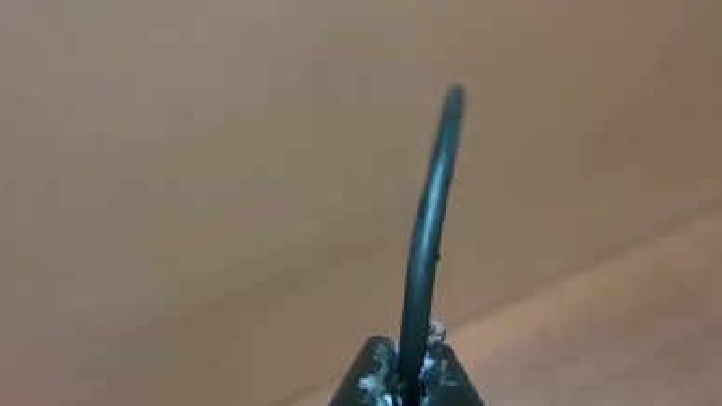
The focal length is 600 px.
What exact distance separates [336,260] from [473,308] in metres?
0.246

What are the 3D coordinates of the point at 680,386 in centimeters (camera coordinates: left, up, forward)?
(-38.7, -22.2, 70.9)

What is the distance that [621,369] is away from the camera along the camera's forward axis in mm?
741

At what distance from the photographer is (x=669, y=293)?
0.815 m

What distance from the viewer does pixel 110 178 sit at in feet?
1.842

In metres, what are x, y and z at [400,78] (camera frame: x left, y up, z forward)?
(-0.042, 0.128, 0.613)

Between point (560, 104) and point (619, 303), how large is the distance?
0.305 meters

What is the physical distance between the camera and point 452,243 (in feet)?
2.511

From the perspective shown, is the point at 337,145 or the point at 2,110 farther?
the point at 337,145

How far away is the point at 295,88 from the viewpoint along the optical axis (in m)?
0.578

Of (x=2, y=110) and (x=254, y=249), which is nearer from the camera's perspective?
(x=2, y=110)

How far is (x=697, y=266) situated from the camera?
0.842 metres

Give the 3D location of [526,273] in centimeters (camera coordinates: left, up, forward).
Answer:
(-23.8, -10.0, 85.1)

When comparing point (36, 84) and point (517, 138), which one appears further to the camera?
point (517, 138)

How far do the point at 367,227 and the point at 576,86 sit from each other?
304 millimetres

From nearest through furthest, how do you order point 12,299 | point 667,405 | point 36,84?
point 36,84 → point 12,299 → point 667,405

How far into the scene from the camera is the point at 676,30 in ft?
2.345

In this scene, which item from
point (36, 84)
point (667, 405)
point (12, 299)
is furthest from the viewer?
point (667, 405)

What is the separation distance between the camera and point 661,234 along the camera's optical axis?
2.958 feet

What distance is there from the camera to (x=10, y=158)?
0.522 meters

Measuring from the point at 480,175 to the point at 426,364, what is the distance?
0.655 metres

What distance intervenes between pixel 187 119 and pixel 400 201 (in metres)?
0.257

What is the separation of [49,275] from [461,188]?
1.439ft
